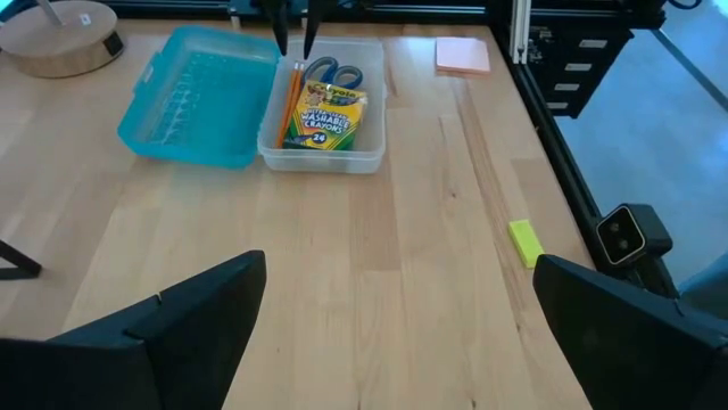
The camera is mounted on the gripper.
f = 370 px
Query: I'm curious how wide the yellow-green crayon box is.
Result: around 7.3 cm
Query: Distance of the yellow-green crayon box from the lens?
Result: around 40.8 cm
